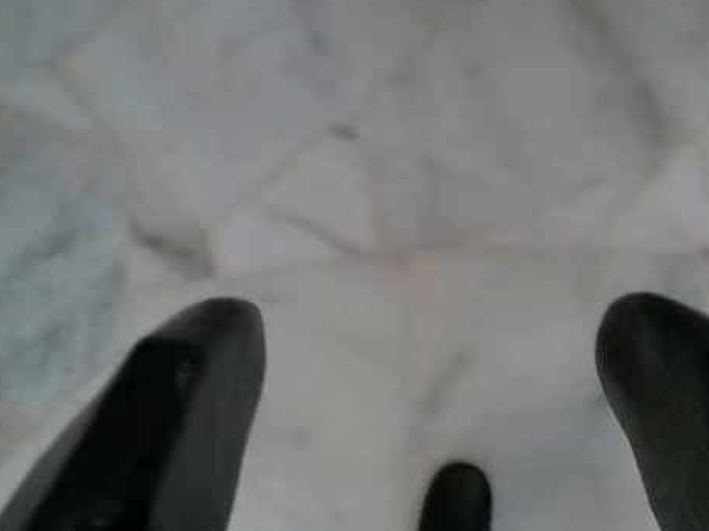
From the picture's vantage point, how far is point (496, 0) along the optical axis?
0.858m

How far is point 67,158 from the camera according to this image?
852 mm

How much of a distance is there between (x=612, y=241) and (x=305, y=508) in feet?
1.534

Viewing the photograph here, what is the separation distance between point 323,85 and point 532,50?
284 millimetres

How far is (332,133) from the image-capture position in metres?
0.825

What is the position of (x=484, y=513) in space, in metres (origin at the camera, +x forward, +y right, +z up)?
(0.623, 0.131, -0.250)

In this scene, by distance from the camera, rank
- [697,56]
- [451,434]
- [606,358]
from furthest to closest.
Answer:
[697,56] > [451,434] > [606,358]

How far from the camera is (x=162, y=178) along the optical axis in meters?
0.826

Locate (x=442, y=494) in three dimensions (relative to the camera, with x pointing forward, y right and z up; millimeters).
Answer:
(638, 91, -236)

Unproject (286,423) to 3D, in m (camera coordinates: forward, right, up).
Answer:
(0.688, -0.073, -0.173)

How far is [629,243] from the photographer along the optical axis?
2.422ft

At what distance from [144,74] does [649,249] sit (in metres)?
0.692

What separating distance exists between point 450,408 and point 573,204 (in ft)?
0.983

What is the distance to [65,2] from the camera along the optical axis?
0.907 metres

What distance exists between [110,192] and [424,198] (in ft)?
1.315

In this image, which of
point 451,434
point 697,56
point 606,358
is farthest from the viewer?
point 697,56

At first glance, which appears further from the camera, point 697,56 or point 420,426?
point 697,56

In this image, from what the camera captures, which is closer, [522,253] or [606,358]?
[606,358]

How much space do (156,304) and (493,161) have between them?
1.473 feet

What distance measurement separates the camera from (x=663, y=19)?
832 mm

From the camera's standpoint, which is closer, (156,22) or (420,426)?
(420,426)

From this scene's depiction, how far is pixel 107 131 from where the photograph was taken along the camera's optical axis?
2.812 feet

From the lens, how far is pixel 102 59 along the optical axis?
88.3cm
